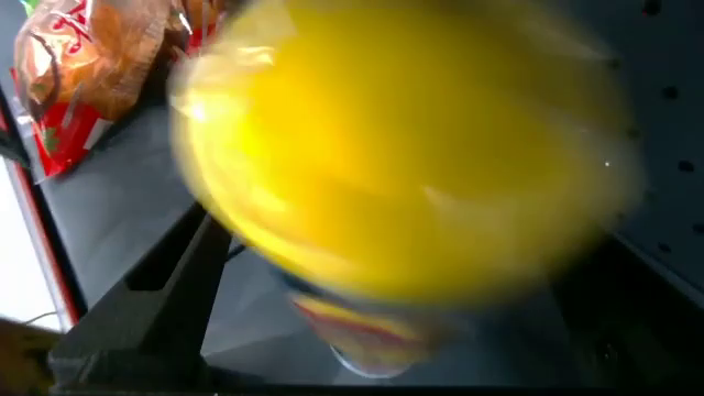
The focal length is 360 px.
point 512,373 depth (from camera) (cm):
21.9
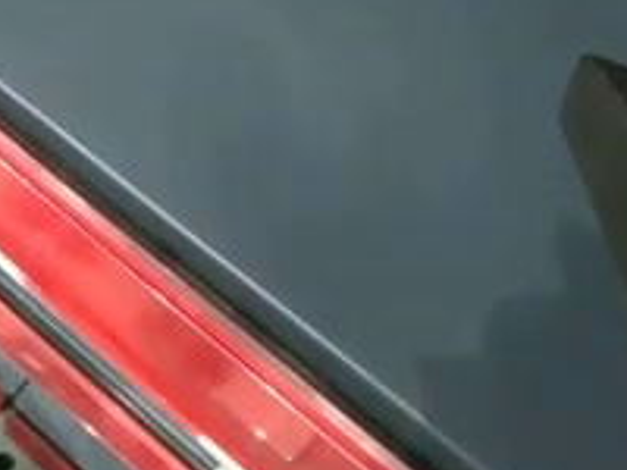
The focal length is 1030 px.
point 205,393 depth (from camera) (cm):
25.6
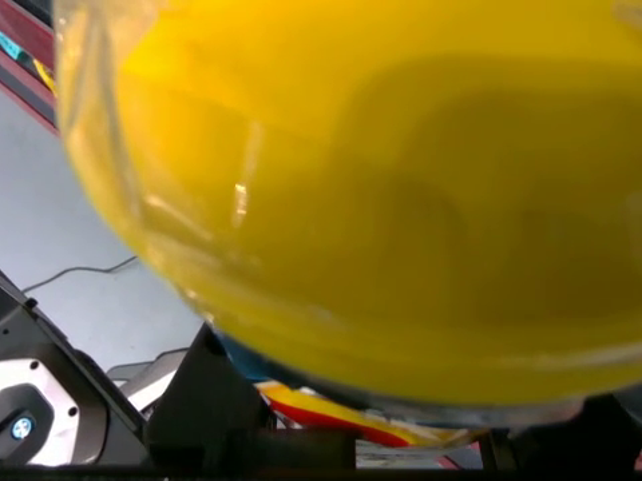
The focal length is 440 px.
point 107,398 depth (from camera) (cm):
39.9
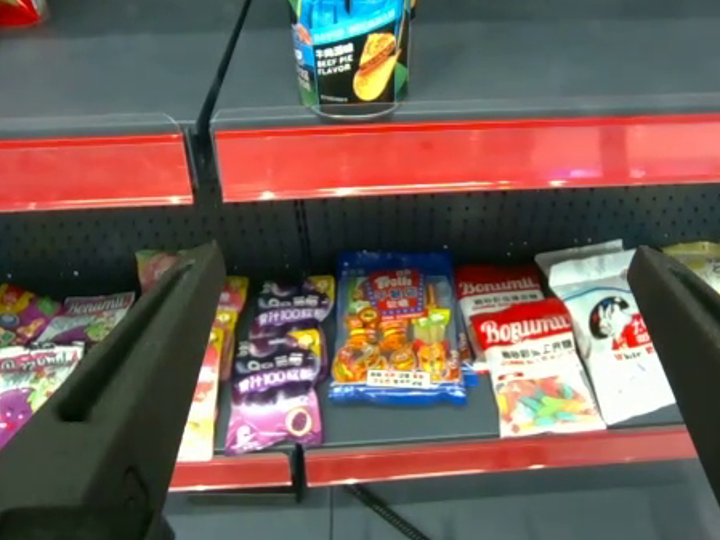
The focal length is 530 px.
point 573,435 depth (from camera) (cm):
59.3
